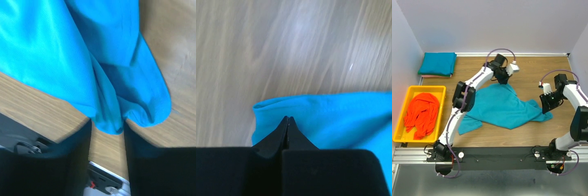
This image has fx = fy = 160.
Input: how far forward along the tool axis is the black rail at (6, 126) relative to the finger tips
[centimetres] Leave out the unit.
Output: 8.2
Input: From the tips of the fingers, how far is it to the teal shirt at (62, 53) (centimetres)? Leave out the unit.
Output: 6.9
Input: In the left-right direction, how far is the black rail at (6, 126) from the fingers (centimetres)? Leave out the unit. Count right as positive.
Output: -20.7
